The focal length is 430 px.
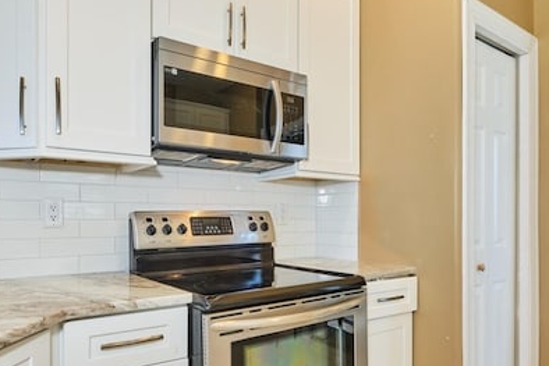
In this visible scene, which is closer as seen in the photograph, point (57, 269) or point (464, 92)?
point (57, 269)

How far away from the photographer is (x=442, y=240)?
2.05 m

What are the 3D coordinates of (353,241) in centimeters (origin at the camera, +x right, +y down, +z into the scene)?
(43, 33, 245)

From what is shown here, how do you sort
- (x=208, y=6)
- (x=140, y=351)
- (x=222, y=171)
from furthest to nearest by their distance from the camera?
(x=222, y=171), (x=208, y=6), (x=140, y=351)

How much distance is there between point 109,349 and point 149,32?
1165 mm

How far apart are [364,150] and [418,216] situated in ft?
1.57

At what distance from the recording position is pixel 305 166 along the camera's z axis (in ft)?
7.18

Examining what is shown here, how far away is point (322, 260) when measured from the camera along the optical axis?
2.40m

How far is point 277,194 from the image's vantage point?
2510 mm

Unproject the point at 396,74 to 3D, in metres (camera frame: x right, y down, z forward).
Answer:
(0.60, -0.54, 2.31)

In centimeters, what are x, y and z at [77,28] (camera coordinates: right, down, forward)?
(-68, -53, 146)

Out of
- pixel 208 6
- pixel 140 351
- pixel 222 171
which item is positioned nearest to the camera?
pixel 140 351

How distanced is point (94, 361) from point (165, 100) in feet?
3.18

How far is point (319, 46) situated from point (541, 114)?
4.27ft

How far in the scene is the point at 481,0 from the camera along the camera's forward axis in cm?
226

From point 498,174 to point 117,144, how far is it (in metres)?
1.94

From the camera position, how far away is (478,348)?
87.8 inches

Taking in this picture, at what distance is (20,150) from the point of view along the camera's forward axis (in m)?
1.37

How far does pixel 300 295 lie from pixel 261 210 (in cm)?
85

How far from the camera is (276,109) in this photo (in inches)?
78.8

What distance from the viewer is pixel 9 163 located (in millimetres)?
1595

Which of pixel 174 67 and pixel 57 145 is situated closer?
pixel 57 145

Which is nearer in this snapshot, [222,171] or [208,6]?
[208,6]
